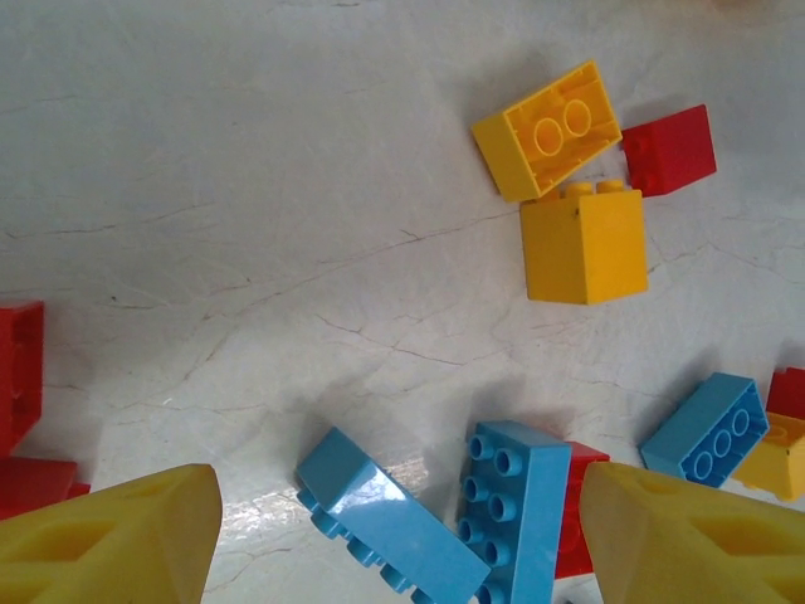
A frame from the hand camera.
lateral correction for the red lego at [20, 320] - left
horizontal and vertical TCP correction for the red plastic brick at [669, 150] - right by 11.7 centimeters; up by 3.9 centimeters
the blue lego at [356, 502] L-R distance from jaws - left by 1.2 centimeters
the red lego at [20, 320] height off gripper centerline, wrist view - up by 1.9 centimeters
remaining stroke from the gripper tips to the red plastic brick at [669, 150] - 14.9 centimeters
the red lego at [20, 320] camera range - 11.3 centimeters
